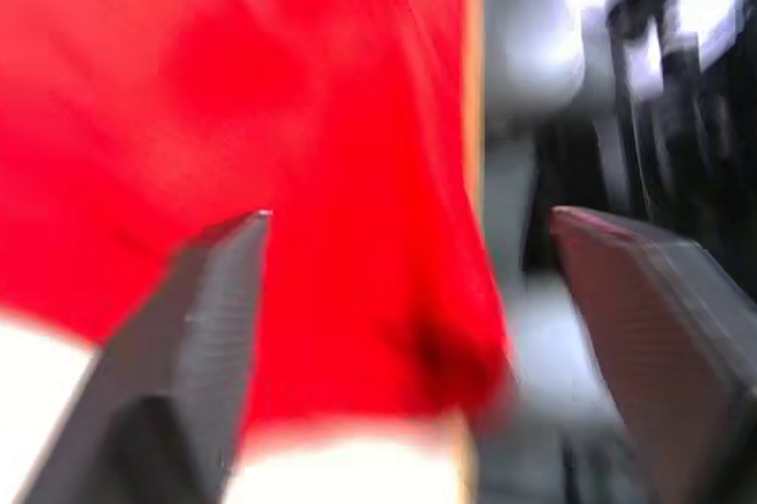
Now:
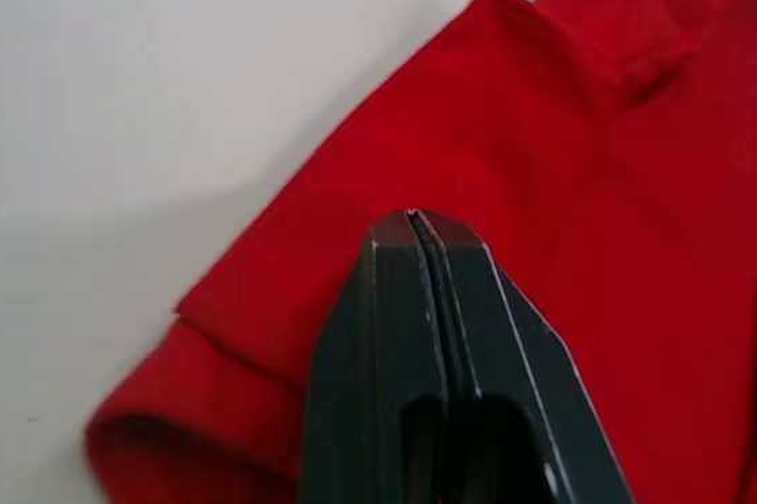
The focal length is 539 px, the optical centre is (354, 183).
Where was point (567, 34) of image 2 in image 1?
out of view
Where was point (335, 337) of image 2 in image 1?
on the gripper
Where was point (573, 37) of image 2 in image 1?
out of view
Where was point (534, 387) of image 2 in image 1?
on the gripper
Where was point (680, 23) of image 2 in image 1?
out of view
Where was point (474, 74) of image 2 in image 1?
out of view
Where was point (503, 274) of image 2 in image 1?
on the gripper
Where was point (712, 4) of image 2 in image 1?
out of view
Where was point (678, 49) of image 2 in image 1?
out of view
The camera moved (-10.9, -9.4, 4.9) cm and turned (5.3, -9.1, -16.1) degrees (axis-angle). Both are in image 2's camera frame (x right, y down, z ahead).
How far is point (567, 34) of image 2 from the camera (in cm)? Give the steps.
In image 1: out of view, so can't triangulate
Depth ≈ 13.6 cm
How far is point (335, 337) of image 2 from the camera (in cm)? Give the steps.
In image 1: it moves with the camera, so can't triangulate
Depth ≈ 6.5 cm
